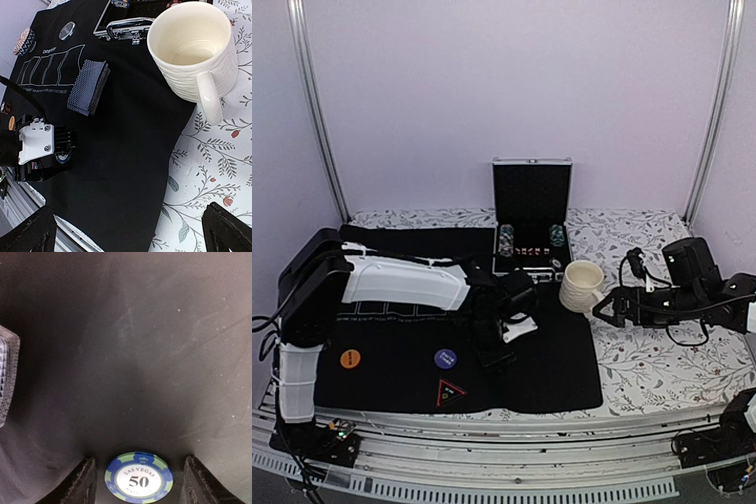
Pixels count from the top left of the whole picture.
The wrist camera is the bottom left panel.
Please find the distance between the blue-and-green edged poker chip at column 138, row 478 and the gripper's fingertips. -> The blue-and-green edged poker chip at column 138, row 478 lies roughly 1.0 cm from the fingertips.
